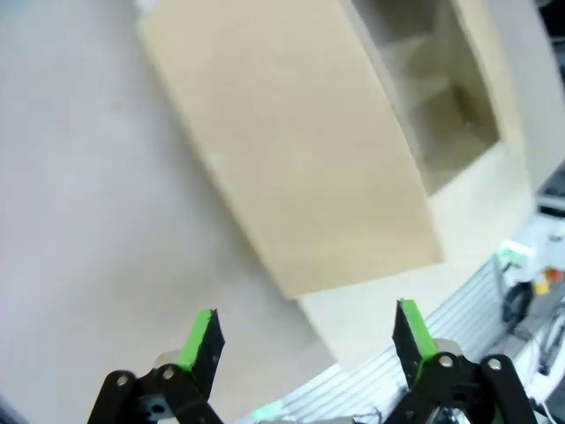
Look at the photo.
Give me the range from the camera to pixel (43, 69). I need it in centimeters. about 24.3 cm
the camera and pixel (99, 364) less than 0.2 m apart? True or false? false
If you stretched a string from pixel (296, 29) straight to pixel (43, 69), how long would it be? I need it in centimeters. about 27.6 cm
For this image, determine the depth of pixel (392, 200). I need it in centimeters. about 18.9 cm
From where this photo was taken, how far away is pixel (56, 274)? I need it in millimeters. about 284 mm
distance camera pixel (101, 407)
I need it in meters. about 0.075 m
